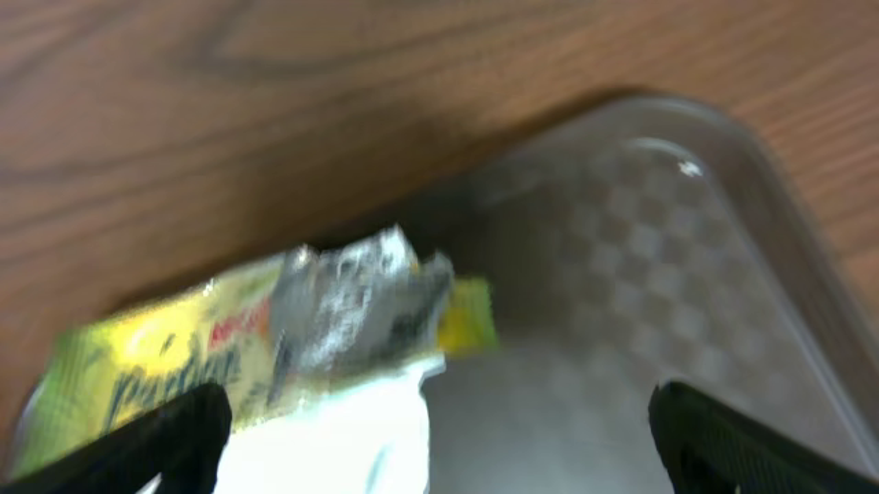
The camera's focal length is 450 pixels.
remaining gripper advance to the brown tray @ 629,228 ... 9.7 centimetres
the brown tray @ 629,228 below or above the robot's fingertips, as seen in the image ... above
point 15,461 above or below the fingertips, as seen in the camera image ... below
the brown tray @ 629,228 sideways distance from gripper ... right: 7.7 centimetres
